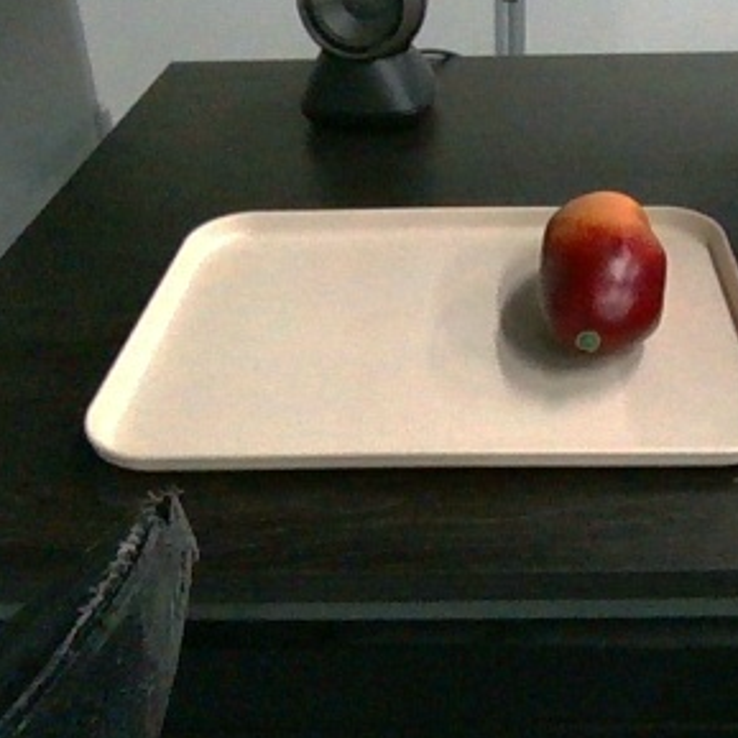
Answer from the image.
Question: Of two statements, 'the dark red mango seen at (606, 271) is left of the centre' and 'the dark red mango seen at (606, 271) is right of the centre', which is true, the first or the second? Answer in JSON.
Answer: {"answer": "the second"}

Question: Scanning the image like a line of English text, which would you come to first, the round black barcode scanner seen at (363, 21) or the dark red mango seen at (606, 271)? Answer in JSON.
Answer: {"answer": "the round black barcode scanner"}

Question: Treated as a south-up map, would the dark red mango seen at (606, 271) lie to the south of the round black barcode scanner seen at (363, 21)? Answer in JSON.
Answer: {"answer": "no"}

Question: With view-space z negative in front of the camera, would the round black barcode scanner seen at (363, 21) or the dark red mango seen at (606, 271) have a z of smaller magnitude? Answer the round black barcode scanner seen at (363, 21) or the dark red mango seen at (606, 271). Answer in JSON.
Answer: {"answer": "the dark red mango"}

